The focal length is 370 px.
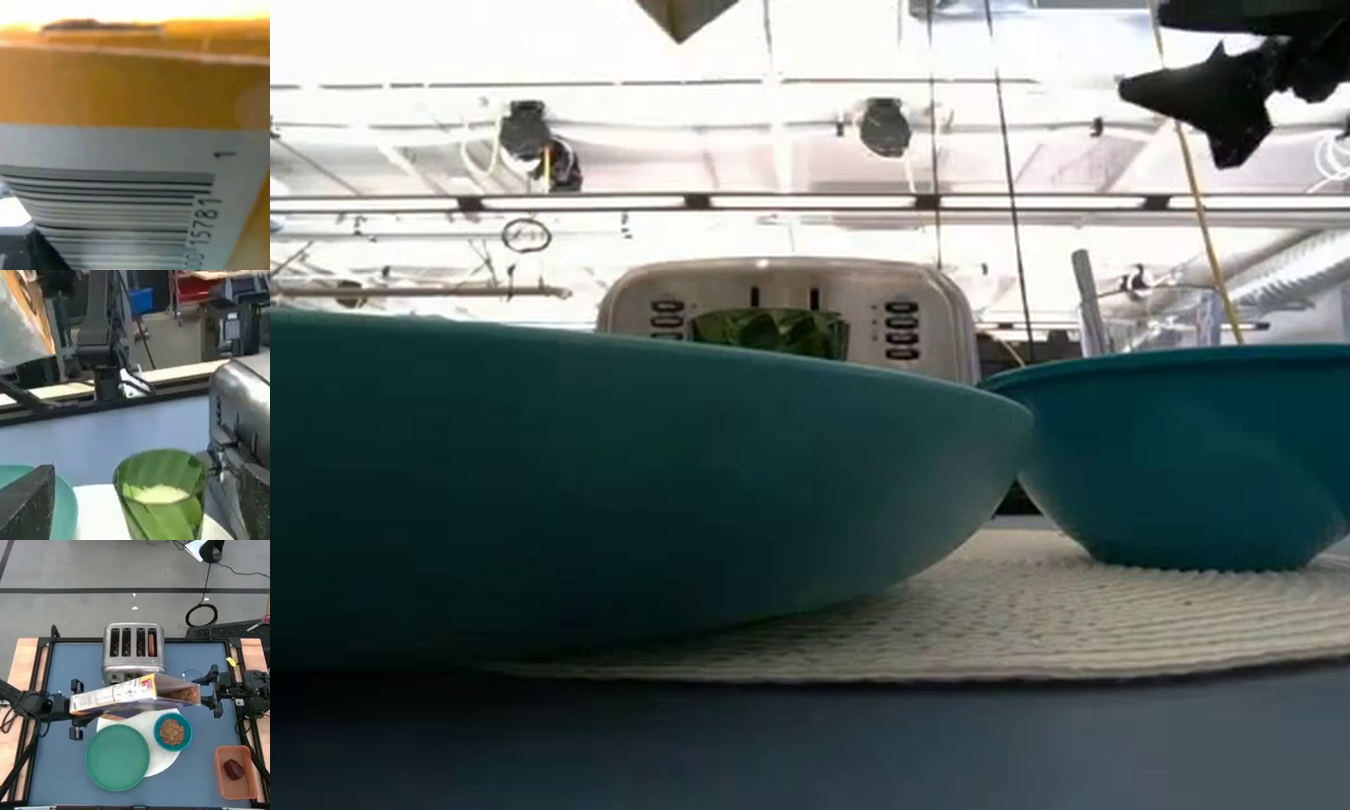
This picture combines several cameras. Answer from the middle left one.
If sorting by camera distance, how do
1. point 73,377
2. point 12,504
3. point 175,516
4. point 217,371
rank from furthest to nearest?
1. point 73,377
2. point 217,371
3. point 175,516
4. point 12,504

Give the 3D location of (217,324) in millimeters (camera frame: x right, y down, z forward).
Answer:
(627, -616, 2899)

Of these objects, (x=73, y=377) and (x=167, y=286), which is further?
(x=167, y=286)

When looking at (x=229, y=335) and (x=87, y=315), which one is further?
(x=229, y=335)

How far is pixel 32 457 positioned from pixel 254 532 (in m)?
0.557

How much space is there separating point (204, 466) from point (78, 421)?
1.317 ft

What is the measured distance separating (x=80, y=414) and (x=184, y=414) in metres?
0.205

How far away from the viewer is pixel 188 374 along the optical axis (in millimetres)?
820

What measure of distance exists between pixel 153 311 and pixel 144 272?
0.506 m

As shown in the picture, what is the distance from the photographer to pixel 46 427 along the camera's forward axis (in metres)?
0.701

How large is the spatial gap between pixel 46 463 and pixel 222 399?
0.327 meters

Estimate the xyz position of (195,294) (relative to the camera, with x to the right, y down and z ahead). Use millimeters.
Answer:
(698, -1301, 4462)

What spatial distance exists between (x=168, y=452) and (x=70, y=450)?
28.0 centimetres

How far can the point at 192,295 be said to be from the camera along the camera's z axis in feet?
14.660

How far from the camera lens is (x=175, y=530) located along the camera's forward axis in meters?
0.326

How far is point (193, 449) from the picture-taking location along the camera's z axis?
0.579m

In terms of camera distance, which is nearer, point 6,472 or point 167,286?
point 6,472

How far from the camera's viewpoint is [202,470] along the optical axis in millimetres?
352

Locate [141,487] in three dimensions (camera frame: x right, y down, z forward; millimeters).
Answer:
(6, 87, 385)

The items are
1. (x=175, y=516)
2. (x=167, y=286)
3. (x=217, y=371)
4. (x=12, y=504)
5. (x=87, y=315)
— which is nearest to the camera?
(x=12, y=504)

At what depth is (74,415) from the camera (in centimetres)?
73.2

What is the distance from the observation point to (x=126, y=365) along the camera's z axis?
30.31 inches

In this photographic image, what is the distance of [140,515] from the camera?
322mm
